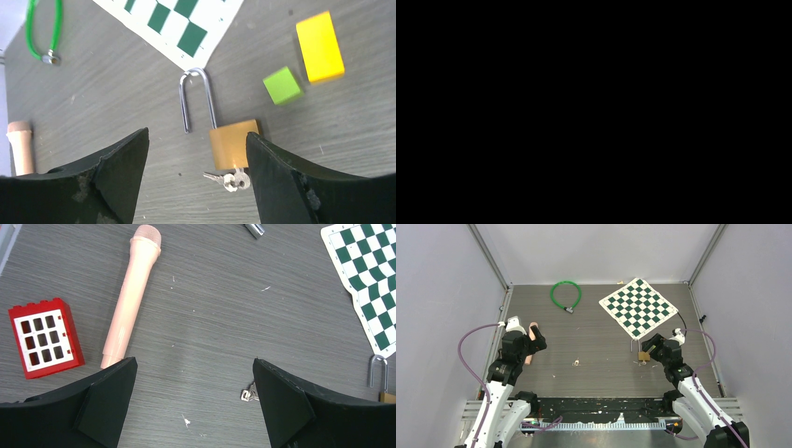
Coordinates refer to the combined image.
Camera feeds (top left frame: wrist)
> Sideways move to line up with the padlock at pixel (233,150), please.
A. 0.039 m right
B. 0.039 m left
A.
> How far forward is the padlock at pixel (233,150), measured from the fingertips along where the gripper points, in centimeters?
2.1 cm
